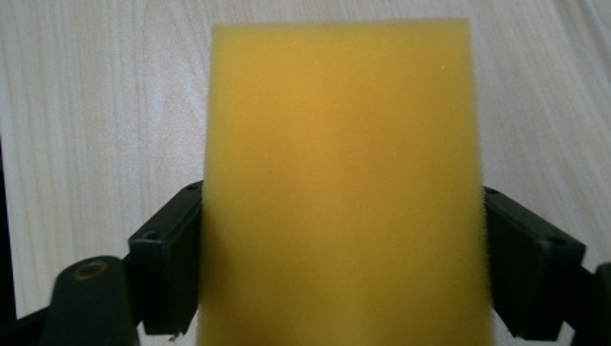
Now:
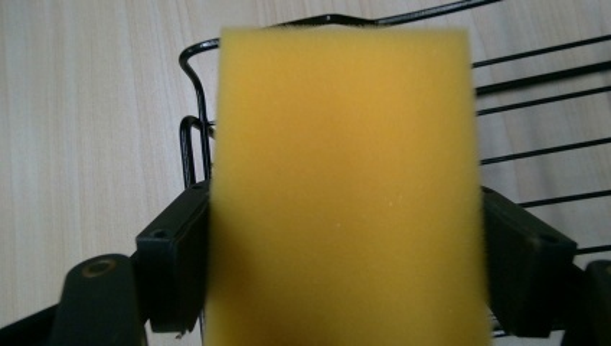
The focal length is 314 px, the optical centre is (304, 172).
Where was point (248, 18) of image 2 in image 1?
out of view
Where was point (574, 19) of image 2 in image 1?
out of view
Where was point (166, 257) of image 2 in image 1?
on the gripper
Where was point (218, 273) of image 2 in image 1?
moved
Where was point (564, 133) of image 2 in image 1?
out of view
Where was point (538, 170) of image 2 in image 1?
out of view
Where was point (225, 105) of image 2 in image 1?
moved
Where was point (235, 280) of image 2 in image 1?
moved
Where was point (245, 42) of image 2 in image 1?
moved
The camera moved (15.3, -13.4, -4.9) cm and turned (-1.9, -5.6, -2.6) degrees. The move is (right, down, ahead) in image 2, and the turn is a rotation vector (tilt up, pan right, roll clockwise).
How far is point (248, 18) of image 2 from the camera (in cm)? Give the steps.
Same point in image 1: out of view, so can't triangulate
Estimated depth ≈ 17.1 cm
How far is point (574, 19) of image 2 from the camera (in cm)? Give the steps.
Same point in image 1: out of view, so can't triangulate
Estimated depth ≈ 14.6 cm
